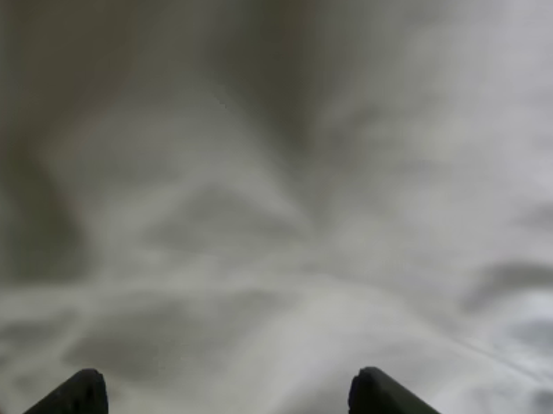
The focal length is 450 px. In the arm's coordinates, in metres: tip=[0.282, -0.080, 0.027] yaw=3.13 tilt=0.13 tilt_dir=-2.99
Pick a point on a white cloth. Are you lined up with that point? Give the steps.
White cloth: pixel (224, 191)
Spot straight below the gripper: (210, 294)
Gap right in the picture ≈ 0.004 m
Gap up in the picture ≈ 0.031 m
Picture right, in the arm's axes = (cos(yaw), sin(yaw)) = (cos(3.13), sin(3.13)) = (-1.000, 0.012)
Picture up, in the arm's axes = (-sin(yaw), cos(yaw)) = (-0.012, -1.000)
Move = gap right · picture right + gap up · picture up = 0.004 · (-1.000, 0.012) + 0.031 · (-0.012, -1.000) = (-0.004, -0.031) m
Goal = tip + move = (0.282, -0.080) + (-0.004, -0.031) = (0.278, -0.111) m
Distance to move = √((-0.004)² + (-0.031)²) = 0.031 m
Lined up (within 0.02 m)? 0.031 ≥ 0.02, so no
